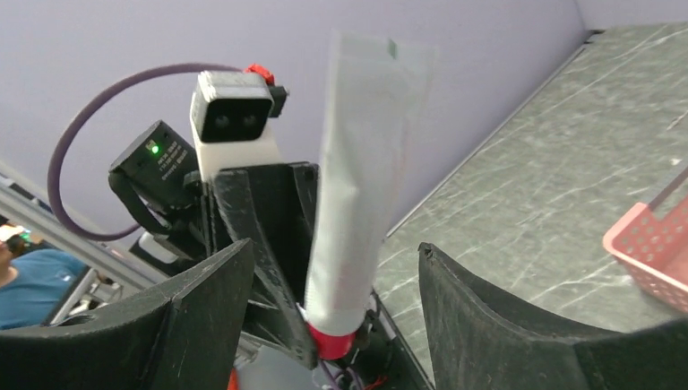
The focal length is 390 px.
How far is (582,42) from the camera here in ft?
2.80

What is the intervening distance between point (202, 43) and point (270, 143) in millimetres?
478

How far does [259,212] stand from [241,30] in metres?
0.53

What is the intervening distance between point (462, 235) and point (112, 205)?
0.63 metres

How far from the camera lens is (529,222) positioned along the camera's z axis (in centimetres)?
59.0

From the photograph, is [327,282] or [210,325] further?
[327,282]

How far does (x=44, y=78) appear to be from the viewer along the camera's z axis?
0.62m

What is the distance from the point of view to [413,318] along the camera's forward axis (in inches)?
24.34

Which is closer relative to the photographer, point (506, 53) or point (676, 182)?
point (676, 182)

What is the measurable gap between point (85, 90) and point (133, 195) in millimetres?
470

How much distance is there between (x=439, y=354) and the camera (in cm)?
11.1

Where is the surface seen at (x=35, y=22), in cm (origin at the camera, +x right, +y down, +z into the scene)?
(-47.2, -26.3, 59.7)

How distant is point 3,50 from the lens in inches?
23.55

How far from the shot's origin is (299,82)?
0.71 meters

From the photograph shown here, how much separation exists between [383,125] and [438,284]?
0.07m

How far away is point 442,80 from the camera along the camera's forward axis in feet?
2.59

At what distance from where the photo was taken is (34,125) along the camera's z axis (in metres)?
0.64

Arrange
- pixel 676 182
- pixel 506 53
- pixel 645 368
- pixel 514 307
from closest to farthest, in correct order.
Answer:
pixel 645 368 → pixel 514 307 → pixel 676 182 → pixel 506 53

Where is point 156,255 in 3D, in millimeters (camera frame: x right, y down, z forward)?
(-264, 86, 546)

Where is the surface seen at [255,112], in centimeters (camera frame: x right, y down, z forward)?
(-5.5, -5.1, 24.3)

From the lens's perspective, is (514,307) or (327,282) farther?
(327,282)

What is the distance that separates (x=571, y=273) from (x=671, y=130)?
0.828 ft

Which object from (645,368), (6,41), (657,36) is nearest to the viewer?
(645,368)
